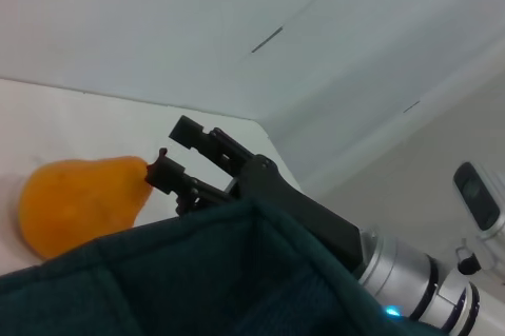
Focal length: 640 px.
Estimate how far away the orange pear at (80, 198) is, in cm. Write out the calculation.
Physical size ≈ 8.3 cm
Edges: (18, 223), (147, 173)
Size in pixels = √((147 − 18)² + (223 − 173)²) = 138 px
Distance = focal length × physical size / size in pixels = 640 × 8.3 / 138 = 38.5 cm
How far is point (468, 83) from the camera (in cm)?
144.1
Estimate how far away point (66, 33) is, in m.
0.477
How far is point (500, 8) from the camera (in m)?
1.039
